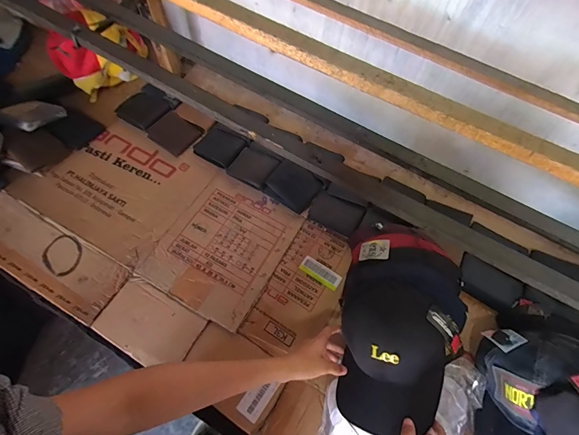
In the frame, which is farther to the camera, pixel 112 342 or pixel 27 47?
pixel 27 47

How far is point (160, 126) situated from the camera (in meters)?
0.863

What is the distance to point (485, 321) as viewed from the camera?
2.188ft

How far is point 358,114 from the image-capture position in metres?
0.863

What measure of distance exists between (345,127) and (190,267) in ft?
1.407

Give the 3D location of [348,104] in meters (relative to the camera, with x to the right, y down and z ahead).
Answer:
(0.157, -0.302, 0.867)

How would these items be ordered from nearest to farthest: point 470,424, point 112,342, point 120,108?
point 470,424 → point 112,342 → point 120,108

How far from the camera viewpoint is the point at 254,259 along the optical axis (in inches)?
27.88

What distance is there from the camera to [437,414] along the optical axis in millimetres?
489

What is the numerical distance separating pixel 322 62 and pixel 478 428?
2.118 ft

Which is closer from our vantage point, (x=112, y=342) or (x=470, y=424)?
(x=470, y=424)

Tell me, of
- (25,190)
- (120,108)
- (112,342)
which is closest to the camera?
(112,342)

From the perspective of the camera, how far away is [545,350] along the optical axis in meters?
0.511

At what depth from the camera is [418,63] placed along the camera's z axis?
0.667m

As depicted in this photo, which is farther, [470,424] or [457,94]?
[457,94]

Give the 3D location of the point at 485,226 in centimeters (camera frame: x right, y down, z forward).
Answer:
(47.1, 2.1, 77.9)

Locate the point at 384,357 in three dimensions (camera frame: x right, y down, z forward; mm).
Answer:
(141, 207, 482)

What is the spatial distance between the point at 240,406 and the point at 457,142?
0.740 meters

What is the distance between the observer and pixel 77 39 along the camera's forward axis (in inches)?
25.89

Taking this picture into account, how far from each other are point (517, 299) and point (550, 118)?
35.9 centimetres

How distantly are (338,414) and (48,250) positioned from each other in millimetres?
667

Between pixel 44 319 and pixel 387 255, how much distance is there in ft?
3.677

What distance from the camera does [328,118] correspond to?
635 millimetres
